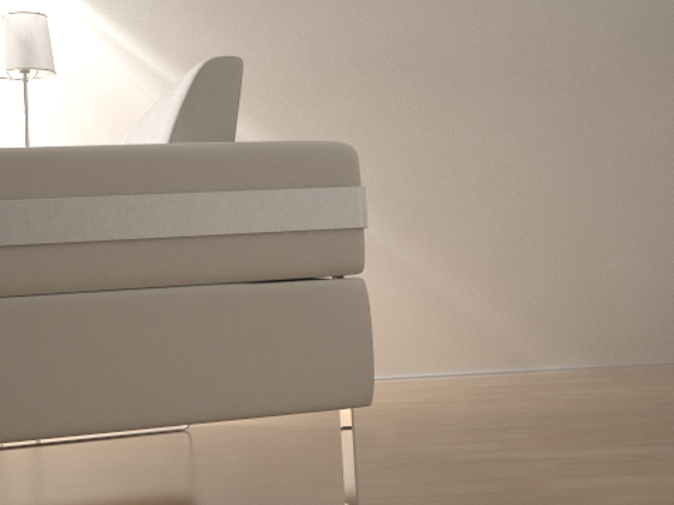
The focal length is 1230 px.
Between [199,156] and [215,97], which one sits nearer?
[199,156]

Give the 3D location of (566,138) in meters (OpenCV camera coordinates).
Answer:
(0.83, -0.41, 4.40)

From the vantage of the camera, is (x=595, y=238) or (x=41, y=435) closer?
(x=41, y=435)

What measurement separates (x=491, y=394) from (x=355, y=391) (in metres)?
1.96

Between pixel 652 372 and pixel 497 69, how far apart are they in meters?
1.20

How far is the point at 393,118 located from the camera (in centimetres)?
449

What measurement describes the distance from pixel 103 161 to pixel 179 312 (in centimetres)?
23

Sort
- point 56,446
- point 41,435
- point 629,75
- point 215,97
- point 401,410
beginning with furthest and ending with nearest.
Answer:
point 629,75 → point 401,410 → point 56,446 → point 215,97 → point 41,435

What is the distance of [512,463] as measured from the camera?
2.39 metres

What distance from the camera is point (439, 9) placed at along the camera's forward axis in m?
4.47

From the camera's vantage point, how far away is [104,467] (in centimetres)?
271

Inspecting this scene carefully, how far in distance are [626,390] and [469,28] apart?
154cm

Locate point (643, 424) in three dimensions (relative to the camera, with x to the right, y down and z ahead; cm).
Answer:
(69, 38, 283)

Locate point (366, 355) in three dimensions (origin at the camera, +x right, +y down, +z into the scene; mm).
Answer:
(43, 146, 1806)

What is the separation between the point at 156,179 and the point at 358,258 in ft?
1.03

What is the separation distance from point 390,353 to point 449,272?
14.3 inches

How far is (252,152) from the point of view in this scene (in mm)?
1768

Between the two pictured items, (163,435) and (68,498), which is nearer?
(68,498)

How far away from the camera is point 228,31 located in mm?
4584

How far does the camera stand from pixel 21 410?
166 cm

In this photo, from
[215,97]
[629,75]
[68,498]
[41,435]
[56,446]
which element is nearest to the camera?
[41,435]

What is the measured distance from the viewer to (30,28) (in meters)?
4.01

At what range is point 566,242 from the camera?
4401mm
